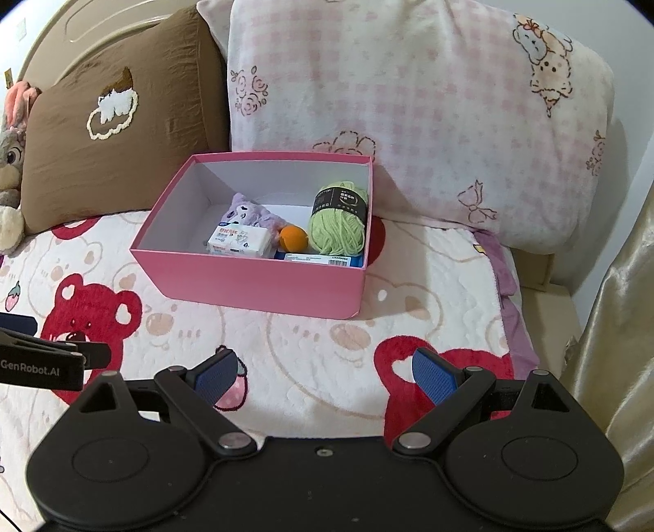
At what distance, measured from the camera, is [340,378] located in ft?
1.094

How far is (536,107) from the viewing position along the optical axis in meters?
0.285

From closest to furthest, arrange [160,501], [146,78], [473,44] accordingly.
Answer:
[160,501] < [473,44] < [146,78]

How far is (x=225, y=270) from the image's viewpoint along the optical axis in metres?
0.315

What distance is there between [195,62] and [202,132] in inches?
4.72

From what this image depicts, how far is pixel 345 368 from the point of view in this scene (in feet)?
1.115

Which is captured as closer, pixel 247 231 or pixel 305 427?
pixel 305 427

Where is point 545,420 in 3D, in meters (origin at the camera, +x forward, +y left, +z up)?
(0.052, -0.053, -0.033)

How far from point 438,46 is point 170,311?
50.5 cm

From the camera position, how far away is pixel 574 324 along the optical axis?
0.613 m

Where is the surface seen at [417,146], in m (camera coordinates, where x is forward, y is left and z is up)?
(0.378, -0.130, 0.187)

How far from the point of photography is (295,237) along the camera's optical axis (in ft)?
1.346

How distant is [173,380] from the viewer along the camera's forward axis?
0.074 m

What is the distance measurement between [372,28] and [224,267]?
343 millimetres

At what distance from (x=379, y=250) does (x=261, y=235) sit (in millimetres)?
169

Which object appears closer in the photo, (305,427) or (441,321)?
(305,427)

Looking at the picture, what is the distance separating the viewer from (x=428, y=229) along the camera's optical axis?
0.454 meters
